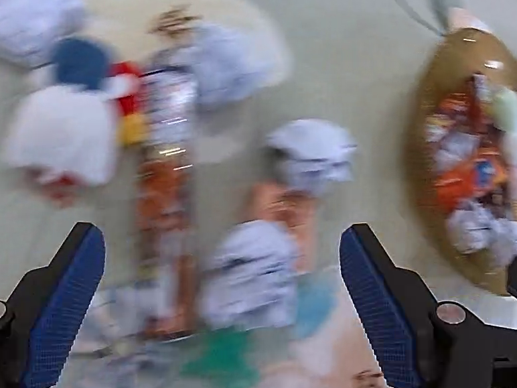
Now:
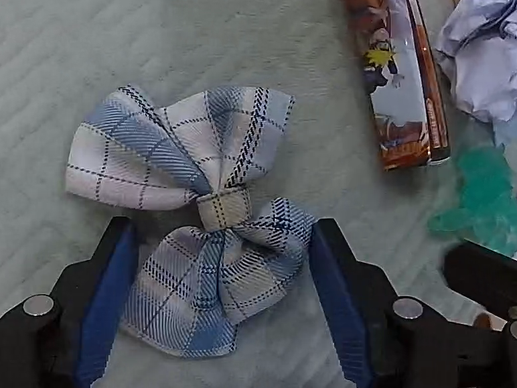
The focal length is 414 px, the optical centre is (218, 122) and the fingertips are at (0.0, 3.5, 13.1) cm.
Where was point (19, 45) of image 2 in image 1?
out of view
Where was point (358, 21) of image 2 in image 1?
[145, 245]
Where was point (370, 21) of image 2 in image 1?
[148, 250]
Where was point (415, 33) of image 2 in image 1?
[175, 264]
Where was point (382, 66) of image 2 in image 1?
[151, 279]
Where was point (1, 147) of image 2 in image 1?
out of view
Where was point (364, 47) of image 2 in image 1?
[145, 263]
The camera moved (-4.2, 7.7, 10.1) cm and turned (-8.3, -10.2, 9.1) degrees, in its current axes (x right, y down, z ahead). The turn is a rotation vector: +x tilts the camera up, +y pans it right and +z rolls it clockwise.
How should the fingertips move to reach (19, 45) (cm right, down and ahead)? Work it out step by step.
In image 1: out of view, so can't triangulate
Depth by eye ≈ 12.2 cm
Right of the camera ≈ -6.5 cm
Down from the camera ≈ -2.5 cm
From the fingertips = (right, down, depth) - fingertips = (-6.5, -2.5, 12.2) - (0.0, 3.5, 13.1) = (-6.5, -6.0, -0.9) cm
If I closed now, would that point be between the fingertips? no
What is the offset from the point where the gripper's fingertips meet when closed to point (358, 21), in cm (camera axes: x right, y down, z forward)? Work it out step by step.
In image 1: (145, 245)
Lens distortion: too large to triangulate
Depth by eye ≈ 14.2 cm
Right of the camera ≈ 5.1 cm
Down from the camera ≈ -3.7 cm
From the fingertips = (right, down, depth) - fingertips = (5.1, -3.7, 14.2) - (0.0, 3.5, 13.1) = (5.1, -7.2, 1.1) cm
If I closed now, would that point be between the fingertips? no
